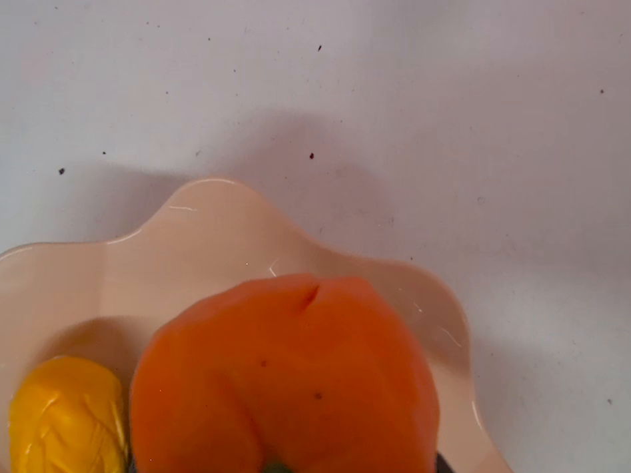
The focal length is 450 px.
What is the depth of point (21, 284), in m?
0.19
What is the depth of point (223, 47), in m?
0.28
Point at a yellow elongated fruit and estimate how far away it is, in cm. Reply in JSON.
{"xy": [66, 416], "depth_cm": 17.2}
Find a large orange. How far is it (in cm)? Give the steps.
Position in the image: (284, 400)
Endpoints: (132, 449), (435, 449)
Apparent span = 435 − 132 = 303 px
Real span ≈ 4.8 cm
Distance = focal length × real span ÷ apparent span = 450 × 4.8 ÷ 303 = 7.1 cm
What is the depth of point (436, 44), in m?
0.27
